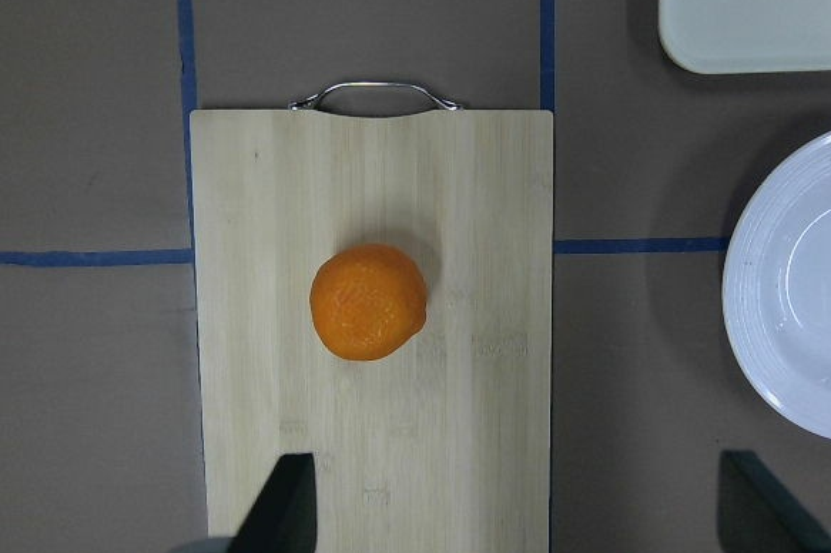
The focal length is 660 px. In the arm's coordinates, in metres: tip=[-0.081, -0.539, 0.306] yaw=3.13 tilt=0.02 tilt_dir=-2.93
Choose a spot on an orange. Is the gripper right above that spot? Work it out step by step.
Orange: at (368, 302)
Going straight down, the gripper lands at: (468, 273)
Gap right in the picture ≈ -0.062 m
Gap up in the picture ≈ -0.006 m
Picture right, in the arm's axes = (cos(yaw), sin(yaw)) = (cos(3.13), sin(3.13)) = (-1.000, 0.012)
Picture up, in the arm's axes = (-sin(yaw), cos(yaw)) = (-0.012, -1.000)
Move = gap right × picture right + gap up × picture up = -0.062 × (-1.000, 0.012) + (-0.006) × (-0.012, -1.000) = (0.062, 0.005) m
Goal = tip + move = (-0.081, -0.539) + (0.062, 0.005) = (-0.019, -0.534) m
Length of the move = √(0.062² + 0.005²) = 0.062 m
Lined up (within 0.02 m)? 0.062 ≥ 0.02, so no
